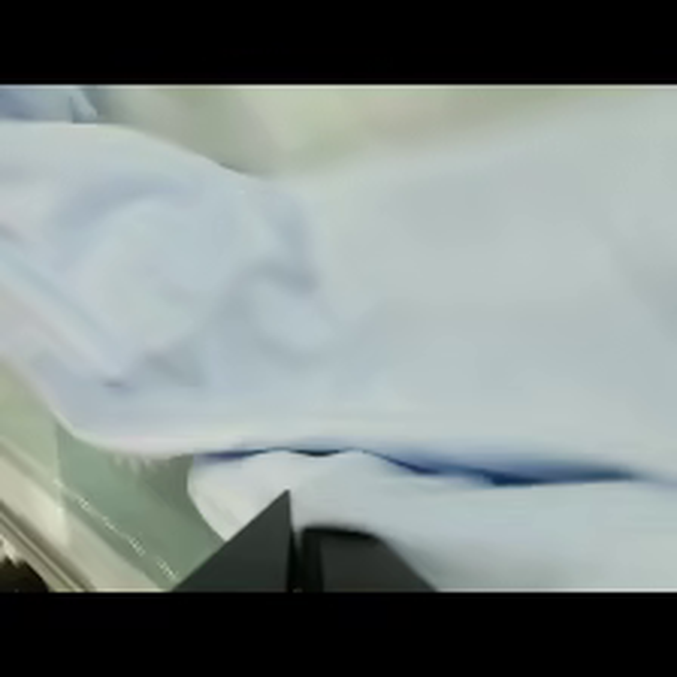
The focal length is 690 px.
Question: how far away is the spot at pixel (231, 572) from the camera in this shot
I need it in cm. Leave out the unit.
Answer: 13.7

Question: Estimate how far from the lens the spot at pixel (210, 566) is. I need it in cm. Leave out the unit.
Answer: 14.0

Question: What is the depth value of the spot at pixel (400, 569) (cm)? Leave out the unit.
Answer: 14.1

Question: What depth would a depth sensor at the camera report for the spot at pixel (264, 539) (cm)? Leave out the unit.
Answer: 15.6

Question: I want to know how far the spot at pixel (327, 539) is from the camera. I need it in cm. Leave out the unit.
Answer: 15.9

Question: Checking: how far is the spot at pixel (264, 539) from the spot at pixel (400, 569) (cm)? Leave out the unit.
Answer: 3.2

